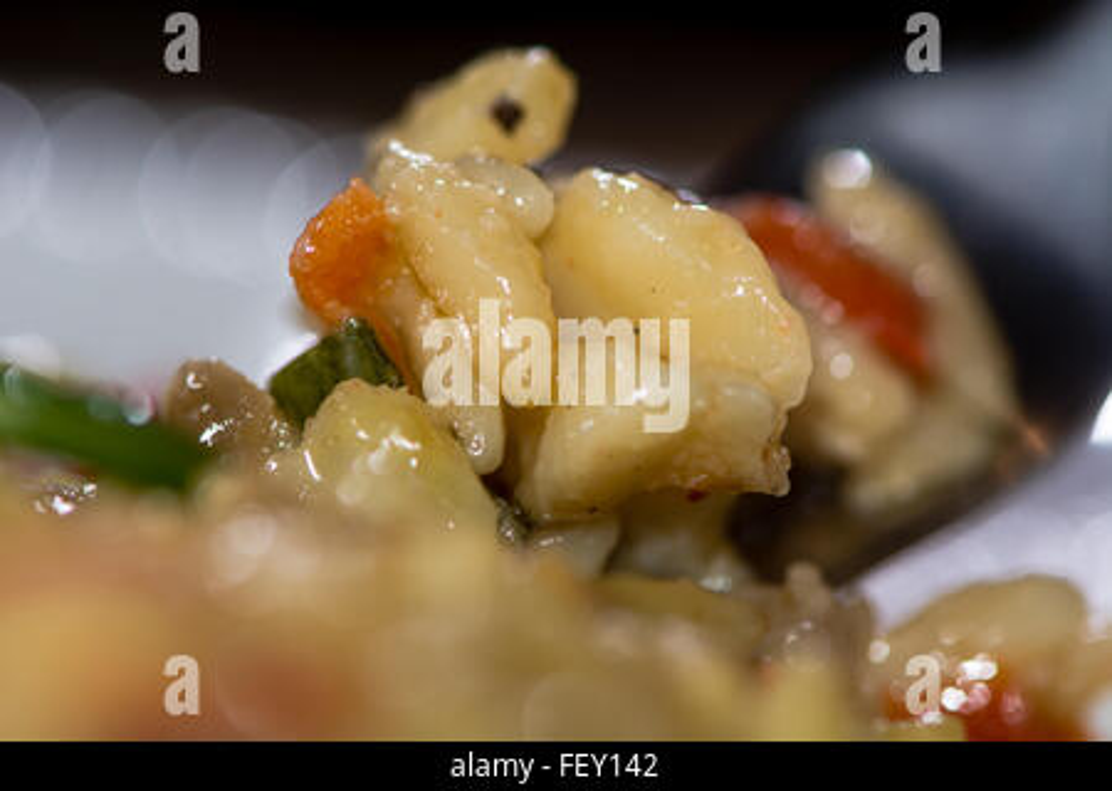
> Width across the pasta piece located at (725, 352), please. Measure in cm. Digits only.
1.5
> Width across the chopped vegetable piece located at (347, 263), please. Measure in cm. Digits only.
0.7
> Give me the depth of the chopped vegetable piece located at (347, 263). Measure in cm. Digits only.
12.6
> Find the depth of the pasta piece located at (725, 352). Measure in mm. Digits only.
123
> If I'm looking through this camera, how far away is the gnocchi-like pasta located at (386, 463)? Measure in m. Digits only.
0.116
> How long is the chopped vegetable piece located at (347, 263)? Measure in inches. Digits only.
0.5
